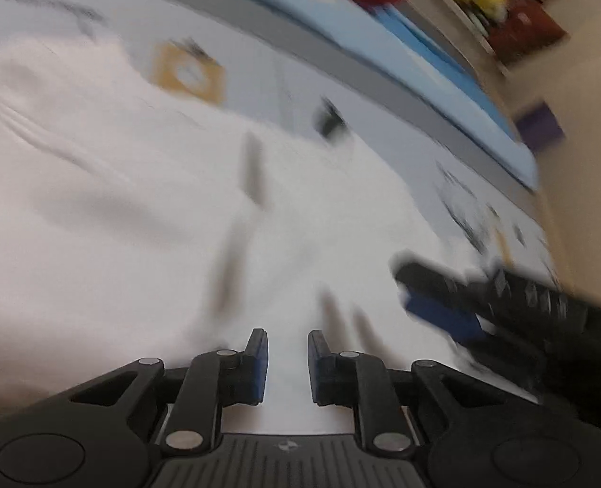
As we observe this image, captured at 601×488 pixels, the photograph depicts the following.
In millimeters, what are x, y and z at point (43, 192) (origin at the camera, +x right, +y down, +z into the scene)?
(-143, -30, 158)

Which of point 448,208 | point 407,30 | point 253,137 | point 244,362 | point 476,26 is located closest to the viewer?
point 244,362

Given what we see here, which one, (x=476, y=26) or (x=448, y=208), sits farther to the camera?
(x=476, y=26)

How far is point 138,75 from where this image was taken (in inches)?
8.87

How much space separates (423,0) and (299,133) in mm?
1152

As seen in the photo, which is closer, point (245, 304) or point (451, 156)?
point (245, 304)

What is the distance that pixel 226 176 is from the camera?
247 millimetres

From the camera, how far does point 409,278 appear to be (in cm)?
17.3

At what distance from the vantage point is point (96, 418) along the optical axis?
5.8 cm

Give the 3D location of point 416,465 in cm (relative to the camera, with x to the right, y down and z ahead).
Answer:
(2.2, 4.1, 5.4)

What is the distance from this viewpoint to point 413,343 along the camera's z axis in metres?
0.315

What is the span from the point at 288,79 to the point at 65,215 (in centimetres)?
27.0

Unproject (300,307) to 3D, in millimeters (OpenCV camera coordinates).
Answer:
(0, 44, 246)

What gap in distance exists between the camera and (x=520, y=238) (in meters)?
0.738

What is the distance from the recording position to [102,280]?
0.167 meters

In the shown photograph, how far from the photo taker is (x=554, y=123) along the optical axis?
1.186m

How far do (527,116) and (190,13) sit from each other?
1504 mm

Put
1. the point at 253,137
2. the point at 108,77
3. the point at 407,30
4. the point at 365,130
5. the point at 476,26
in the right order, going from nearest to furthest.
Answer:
1. the point at 108,77
2. the point at 253,137
3. the point at 365,130
4. the point at 407,30
5. the point at 476,26

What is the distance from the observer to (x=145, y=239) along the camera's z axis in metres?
0.192

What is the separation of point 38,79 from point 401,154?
1.361ft

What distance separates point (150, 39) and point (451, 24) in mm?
1328

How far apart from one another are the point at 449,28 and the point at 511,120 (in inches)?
17.48

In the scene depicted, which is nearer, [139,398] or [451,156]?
[139,398]
